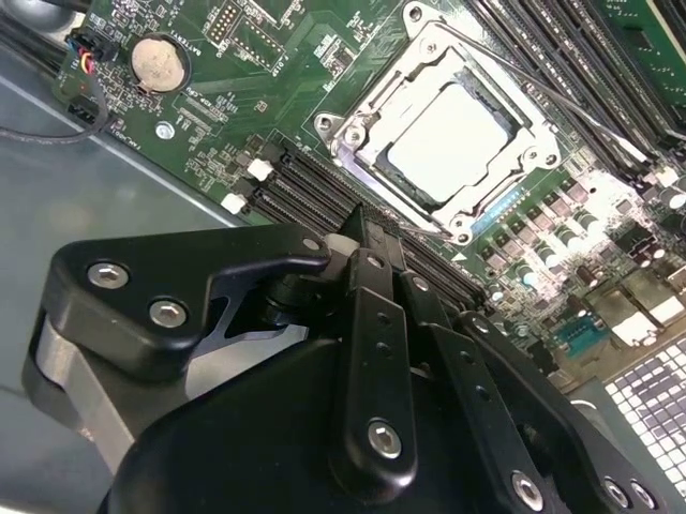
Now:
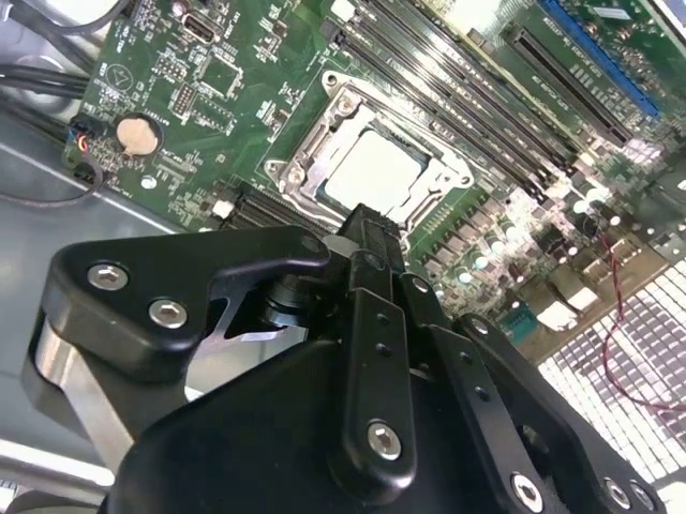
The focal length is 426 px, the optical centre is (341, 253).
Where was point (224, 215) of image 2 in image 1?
[261, 178]
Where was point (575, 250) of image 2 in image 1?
[661, 252]
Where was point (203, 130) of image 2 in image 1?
[243, 65]
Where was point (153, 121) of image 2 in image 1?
[181, 47]
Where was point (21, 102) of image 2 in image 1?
[3, 10]
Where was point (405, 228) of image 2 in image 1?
[472, 214]
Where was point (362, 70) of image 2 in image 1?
[455, 4]
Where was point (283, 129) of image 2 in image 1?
[345, 74]
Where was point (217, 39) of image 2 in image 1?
out of view
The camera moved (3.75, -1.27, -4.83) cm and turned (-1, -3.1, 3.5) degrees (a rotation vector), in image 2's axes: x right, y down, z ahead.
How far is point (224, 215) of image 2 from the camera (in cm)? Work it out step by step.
In image 1: (261, 178)
Lens distortion: small
With the camera's turn undone = (261, 178) rotated by (1, 3.1, -3.5) degrees = (280, 175)
Disparity in x = 280 - 224 = 56 px
Pixels from centre = 280 - 341 = -61 px
Depth = (focal length × move right - pixels from centre × move ahead) / disparity = (426 × 3.75 - (-61) × (-4.83)) / 56 = (1597.5 - 294.63) / 56 = 1302.87 / 56 = 23.3 cm
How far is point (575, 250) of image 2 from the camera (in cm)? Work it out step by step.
In image 1: (661, 252)
Lens distortion: small
With the camera's turn undone = (661, 252) rotated by (1, 3.1, -3.5) degrees = (698, 223)
Disparity in x = 698 - 575 = 123 px
Pixels from centre = 698 - 341 = 357 px
Depth = (focal length × move right - pixels from centre × move ahead) / disparity = (426 × 3.75 - 357 × (-4.83)) / 123 = (1597.5 - (-1724.31)) / 123 = 3321.81 / 123 = 27.0 cm
